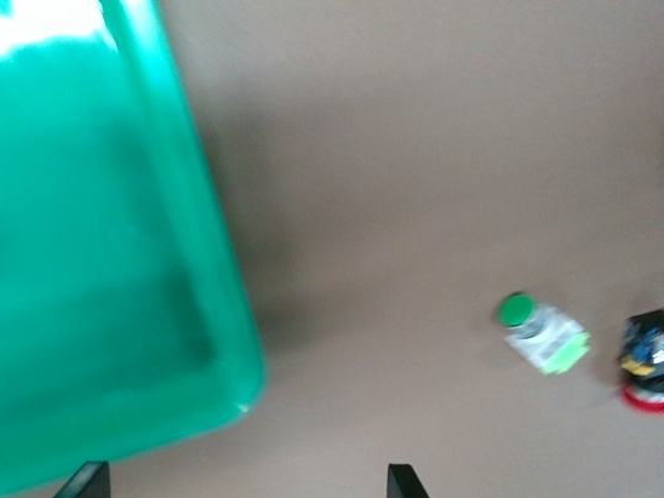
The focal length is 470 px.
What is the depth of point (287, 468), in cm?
35.2
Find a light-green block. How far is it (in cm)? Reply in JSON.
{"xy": [570, 354], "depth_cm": 32.4}
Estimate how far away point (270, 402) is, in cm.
32.3
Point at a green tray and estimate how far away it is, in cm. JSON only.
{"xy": [70, 241], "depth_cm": 25.0}
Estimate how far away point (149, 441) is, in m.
0.280
